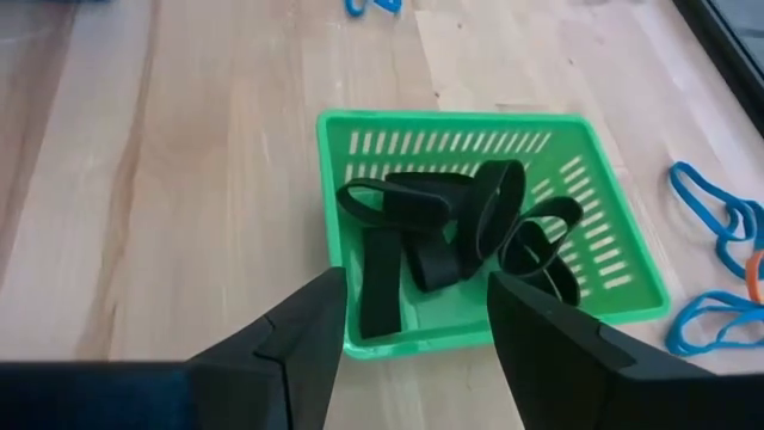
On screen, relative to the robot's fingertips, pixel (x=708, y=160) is higher.
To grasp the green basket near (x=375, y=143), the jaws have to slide left.
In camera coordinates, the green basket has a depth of 20 cm.
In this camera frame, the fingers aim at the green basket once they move up.
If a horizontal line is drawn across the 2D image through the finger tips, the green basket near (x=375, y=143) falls above it.
